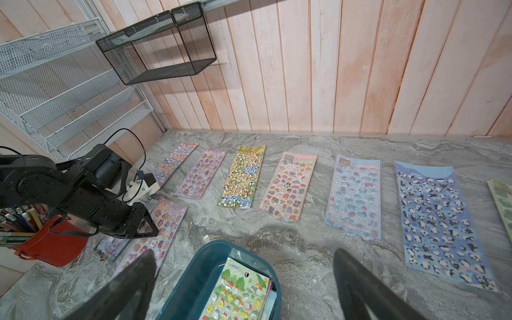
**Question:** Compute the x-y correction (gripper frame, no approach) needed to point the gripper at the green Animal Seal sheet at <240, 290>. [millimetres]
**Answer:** 10 mm to the left / 252 mm down

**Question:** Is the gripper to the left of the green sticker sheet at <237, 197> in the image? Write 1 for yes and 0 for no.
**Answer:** 0

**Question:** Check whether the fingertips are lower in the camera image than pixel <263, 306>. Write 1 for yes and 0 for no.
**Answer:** 0

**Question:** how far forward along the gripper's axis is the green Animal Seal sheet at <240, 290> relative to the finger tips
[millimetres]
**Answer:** 124 mm

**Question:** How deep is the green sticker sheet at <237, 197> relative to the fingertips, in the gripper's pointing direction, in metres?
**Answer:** 0.327 m

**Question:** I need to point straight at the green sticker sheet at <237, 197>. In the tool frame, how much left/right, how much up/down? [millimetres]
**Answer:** 26 mm to the left / 217 mm down

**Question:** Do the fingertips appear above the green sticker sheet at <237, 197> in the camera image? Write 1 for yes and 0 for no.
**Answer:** 0

